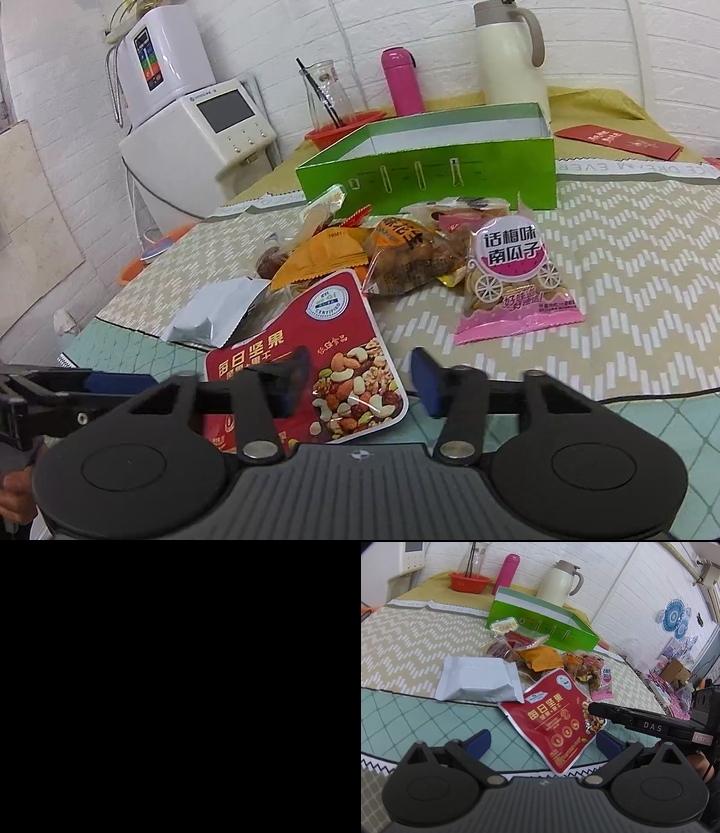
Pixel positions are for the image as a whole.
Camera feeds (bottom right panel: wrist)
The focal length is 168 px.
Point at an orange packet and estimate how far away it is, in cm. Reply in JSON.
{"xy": [542, 658], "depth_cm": 24.5}
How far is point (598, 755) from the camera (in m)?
0.209
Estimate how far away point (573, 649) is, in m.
0.411
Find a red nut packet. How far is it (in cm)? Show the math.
Location: (553, 714)
Edge pixels: (531, 687), (582, 752)
Apparent size = sqrt((582 - 531)^2 + (752 - 687)^2) = 83 px
Actual size: about 10.5 cm
Distance = focal length * actual size / apparent size = 168 * 10.5 / 83 = 21.3 cm
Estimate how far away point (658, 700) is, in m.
0.747
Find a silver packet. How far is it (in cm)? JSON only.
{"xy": [477, 680], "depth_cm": 17.7}
